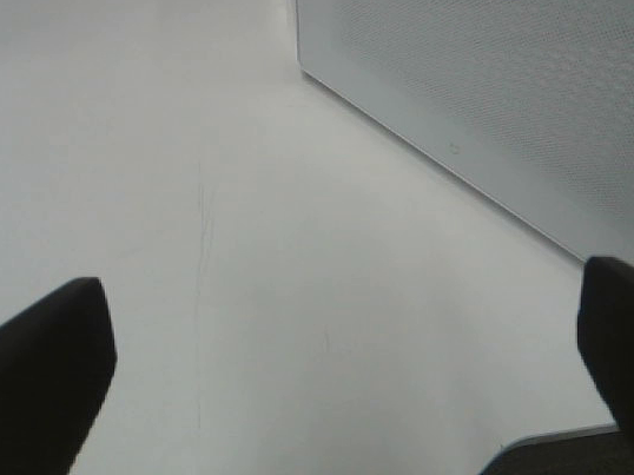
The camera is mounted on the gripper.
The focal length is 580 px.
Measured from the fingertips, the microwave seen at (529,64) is 0.27 metres away.
